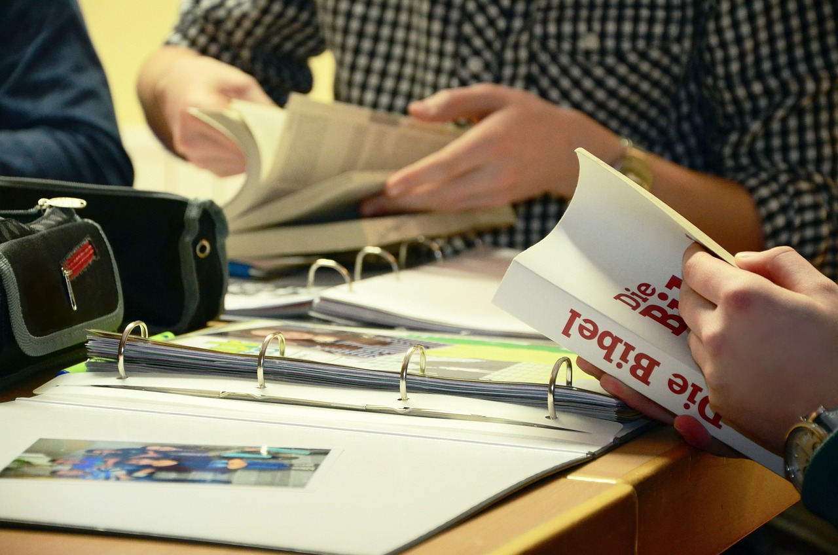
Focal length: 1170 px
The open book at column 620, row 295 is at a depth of 60 cm.
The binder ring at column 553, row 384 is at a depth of 58 cm.
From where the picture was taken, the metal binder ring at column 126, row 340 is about 63 cm away.
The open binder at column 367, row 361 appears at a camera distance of 64 cm.
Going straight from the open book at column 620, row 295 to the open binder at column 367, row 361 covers 14 cm.
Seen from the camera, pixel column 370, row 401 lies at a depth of 59 cm.
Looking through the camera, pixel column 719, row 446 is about 58 cm away.
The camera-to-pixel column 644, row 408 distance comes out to 59 cm.
